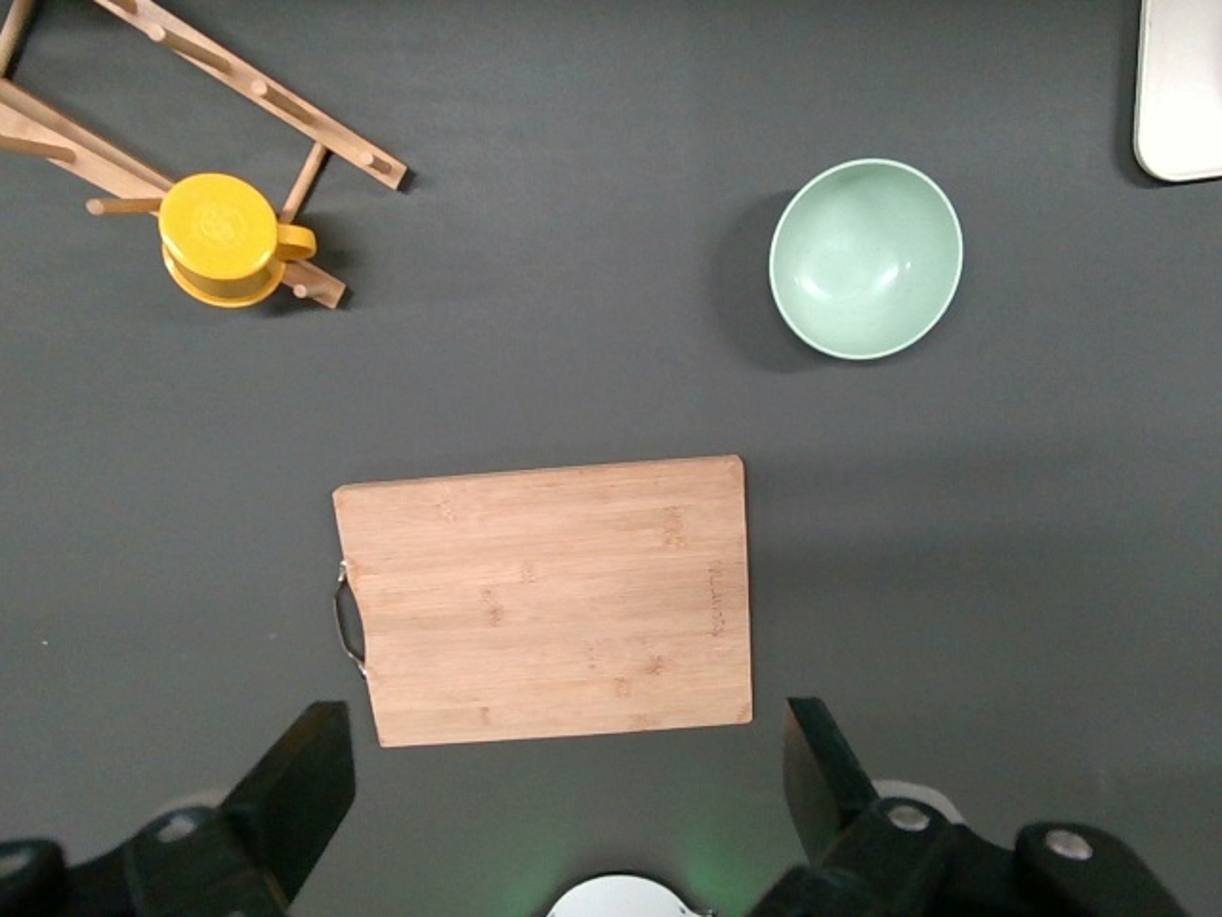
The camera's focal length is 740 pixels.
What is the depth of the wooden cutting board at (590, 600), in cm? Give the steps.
Physical span ≈ 32.1 cm
Edge pixels: (362, 617), (746, 589)
Span in the image = √((746 − 362)² + (617 − 589)²) = 385 px
Depth = focal length × physical span ÷ span in the image = 740 × 32.1 ÷ 385 = 61.7 cm
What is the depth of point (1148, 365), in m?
0.58
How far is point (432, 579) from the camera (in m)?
0.61
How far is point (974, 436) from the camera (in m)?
0.59
